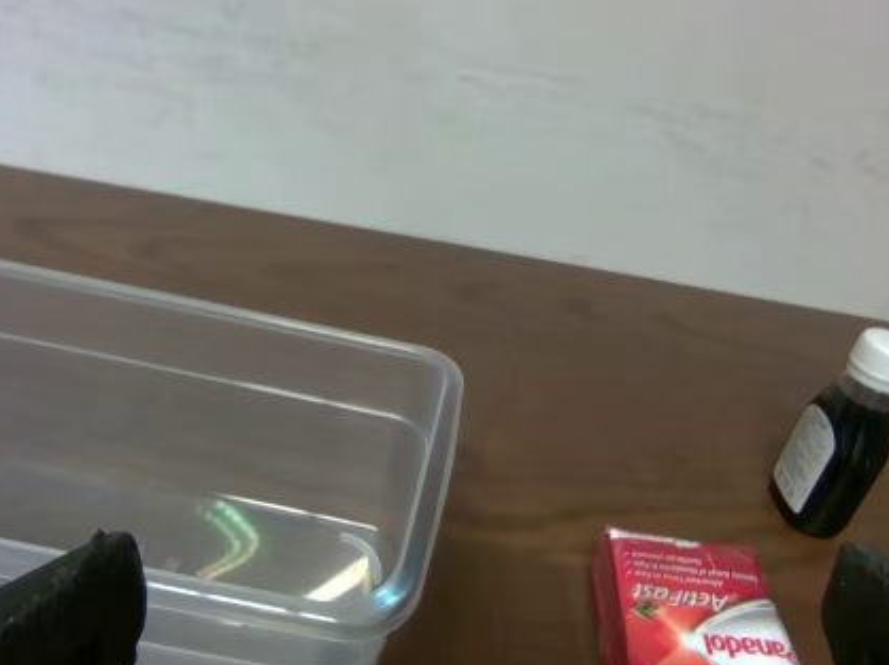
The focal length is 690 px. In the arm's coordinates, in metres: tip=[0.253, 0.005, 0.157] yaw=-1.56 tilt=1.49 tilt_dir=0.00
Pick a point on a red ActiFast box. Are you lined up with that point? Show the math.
Red ActiFast box: at (698, 659)
Going straight down, the gripper lands: below the picture
Error right in the picture ≈ 0.095 m
Error up in the picture ≈ 0.095 m
Picture right, in the arm's axes = (cos(yaw), sin(yaw)) = (cos(-1.56), sin(-1.56)) = (0.011, -1.000)
Picture up, in the arm's axes = (-sin(yaw), cos(yaw)) = (1.000, 0.011)
Move = error right × picture right + error up × picture up = 0.095 × (0.011, -1.000) + 0.095 × (1.000, 0.011) = (0.096, -0.094) m
Target = tip + move = (0.253, 0.005) + (0.096, -0.094) = (0.349, -0.089) m
Distance to move = √(0.096² + (-0.094)²) = 0.134 m
Lined up (within 0.02 m)? 0.134 ≥ 0.02, so no
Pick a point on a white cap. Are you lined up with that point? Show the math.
White cap: at (887, 355)
Going straight down, the gripper lands: below the picture
Error right in the picture ≈ 0.201 m
Error up in the picture ≈ 0.218 m
Picture right, in the arm's axes = (cos(yaw), sin(yaw)) = (cos(-1.56), sin(-1.56)) = (0.011, -1.000)
Picture up, in the arm's axes = (-sin(yaw), cos(yaw)) = (1.000, 0.011)
Move = error right × picture right + error up × picture up = 0.201 × (0.011, -1.000) + 0.218 × (1.000, 0.011) = (0.220, -0.199) m
Target = tip + move = (0.253, 0.005) + (0.220, -0.199) = (0.473, -0.194) m
Distance to move = √(0.220² + (-0.199)²) = 0.297 m
Lined up (within 0.02 m)? 0.297 ≥ 0.02, so no
